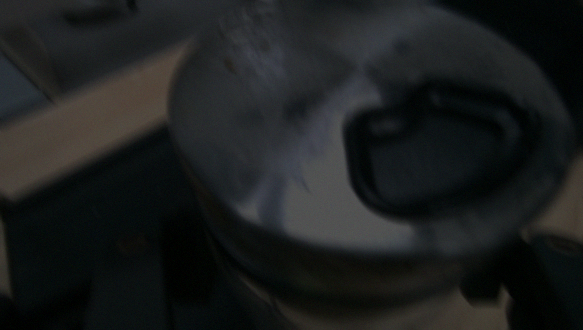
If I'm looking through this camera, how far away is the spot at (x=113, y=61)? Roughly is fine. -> 1.3 metres.
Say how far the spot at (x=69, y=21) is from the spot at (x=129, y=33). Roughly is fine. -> 0.4 metres.
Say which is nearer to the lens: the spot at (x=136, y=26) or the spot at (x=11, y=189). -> The spot at (x=11, y=189).
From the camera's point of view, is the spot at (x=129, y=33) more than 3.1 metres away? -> No.
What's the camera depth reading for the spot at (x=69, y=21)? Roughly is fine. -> 1.6 metres.
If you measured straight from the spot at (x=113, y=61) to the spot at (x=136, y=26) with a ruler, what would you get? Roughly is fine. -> 0.3 metres.
